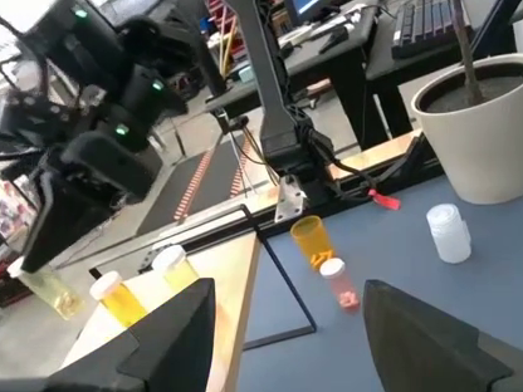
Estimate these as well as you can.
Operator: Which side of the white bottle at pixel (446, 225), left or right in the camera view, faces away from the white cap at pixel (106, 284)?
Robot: right
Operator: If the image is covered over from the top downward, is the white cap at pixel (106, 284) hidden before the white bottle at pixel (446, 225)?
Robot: no
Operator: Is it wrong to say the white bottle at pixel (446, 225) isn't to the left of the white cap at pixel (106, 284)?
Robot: no
